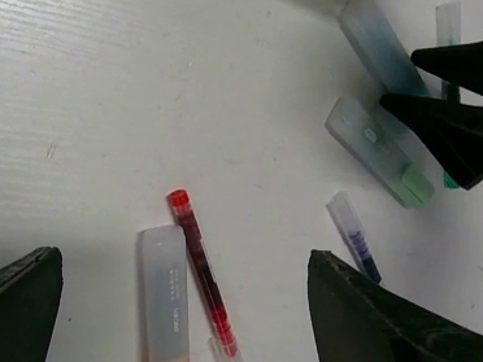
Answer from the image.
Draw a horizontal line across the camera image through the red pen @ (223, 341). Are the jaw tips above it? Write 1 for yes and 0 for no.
1.
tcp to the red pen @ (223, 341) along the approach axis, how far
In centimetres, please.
4.9 centimetres ahead.
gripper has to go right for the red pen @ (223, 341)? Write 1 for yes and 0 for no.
1
